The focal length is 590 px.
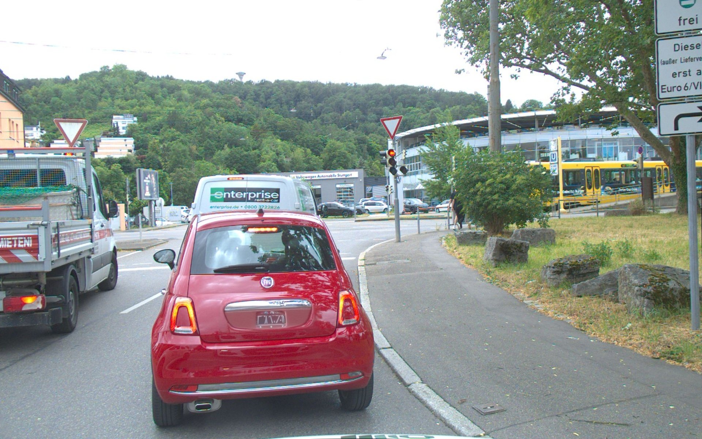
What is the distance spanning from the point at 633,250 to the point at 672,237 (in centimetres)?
403

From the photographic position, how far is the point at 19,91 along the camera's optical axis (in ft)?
186

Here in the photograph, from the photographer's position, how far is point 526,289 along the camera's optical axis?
9132mm

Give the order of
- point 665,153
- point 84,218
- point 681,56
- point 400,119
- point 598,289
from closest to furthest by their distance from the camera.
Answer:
point 681,56, point 598,289, point 84,218, point 400,119, point 665,153

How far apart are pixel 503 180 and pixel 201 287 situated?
49.5ft

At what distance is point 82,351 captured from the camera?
6.47 metres

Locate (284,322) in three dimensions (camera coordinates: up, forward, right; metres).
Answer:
(-0.71, 4.09, -0.50)

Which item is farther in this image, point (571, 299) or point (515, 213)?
point (515, 213)

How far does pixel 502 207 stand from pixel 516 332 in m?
11.5

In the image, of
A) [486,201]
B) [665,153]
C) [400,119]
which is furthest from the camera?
[665,153]

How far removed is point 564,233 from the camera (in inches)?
731

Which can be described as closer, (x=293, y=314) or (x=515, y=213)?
(x=293, y=314)

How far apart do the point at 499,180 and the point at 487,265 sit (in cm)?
712

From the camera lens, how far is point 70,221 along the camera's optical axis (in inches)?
314

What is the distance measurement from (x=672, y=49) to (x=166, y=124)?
3442 centimetres

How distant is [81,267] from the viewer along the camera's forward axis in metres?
8.46

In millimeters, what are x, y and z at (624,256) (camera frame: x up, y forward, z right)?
(-783, 12007, 5449)

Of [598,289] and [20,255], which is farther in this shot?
[598,289]

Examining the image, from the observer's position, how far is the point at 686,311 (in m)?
6.47

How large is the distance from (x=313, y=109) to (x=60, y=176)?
28356 mm

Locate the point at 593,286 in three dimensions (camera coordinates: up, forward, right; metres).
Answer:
(-0.93, 8.14, 3.27)

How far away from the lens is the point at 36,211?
7906 millimetres

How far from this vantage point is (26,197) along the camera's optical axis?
25.7 ft
